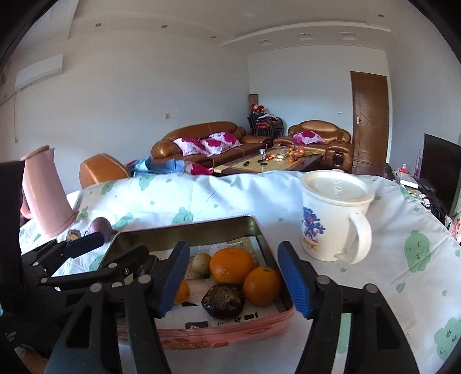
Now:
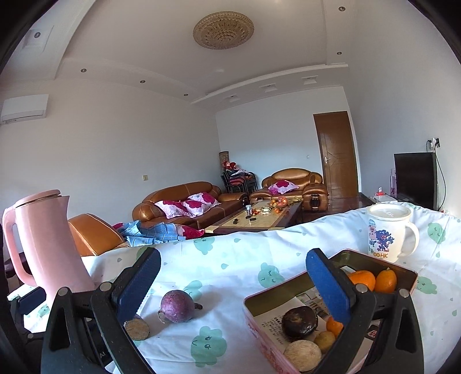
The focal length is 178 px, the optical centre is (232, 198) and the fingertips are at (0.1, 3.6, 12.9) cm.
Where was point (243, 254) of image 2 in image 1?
[169, 195]
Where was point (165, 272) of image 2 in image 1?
[114, 203]
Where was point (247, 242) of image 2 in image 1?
[175, 184]
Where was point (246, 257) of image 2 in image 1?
[171, 198]
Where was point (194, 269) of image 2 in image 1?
[131, 203]
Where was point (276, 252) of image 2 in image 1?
[196, 198]
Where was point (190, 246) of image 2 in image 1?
[135, 183]
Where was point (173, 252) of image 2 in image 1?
[124, 187]
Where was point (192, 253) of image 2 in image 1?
[135, 189]
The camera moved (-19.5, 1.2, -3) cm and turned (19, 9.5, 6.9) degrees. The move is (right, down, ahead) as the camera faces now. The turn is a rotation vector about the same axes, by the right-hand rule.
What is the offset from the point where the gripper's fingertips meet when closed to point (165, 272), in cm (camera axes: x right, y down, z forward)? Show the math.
Same point in image 1: (114, 203)
Lens distortion: too large to triangulate
Depth by eye ~ 30.8 cm
Right of the camera ~ -13.1 cm
Down from the camera ~ 14.6 cm
Offset = (right, down, depth) - fingertips = (-13.1, 14.6, 30.8) - (0.1, 3.6, 12.9) = (-13.2, 11.0, 17.9) cm
If I closed now, would that point be between the fingertips? no
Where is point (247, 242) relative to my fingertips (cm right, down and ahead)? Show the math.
Same point in image 1: (175, 184)
Lens distortion: small
Corrected for the turn = (175, 184) rotated by (-19, -9.5, -6.9) degrees = (140, 255)
Disparity in x = 140 - 247 = -107 px
Pixels from centre = 140 - 232 = -92 px
Depth = (focal length * move right - pixels from centre * move ahead) / disparity = (178 * (-19.5) - (-92) * (-3)) / (-107) = (-3471 - 276) / (-107) = -3747 / (-107) = 35.0 cm
Right of the camera ~ 2.9 cm
Down from the camera ~ 9.0 cm
Offset = (right, down, depth) - fingertips = (2.9, 9.0, 35.0) - (0.1, 3.6, 12.9) = (2.8, 5.4, 22.1) cm
If I closed now, would that point be between the fingertips? no
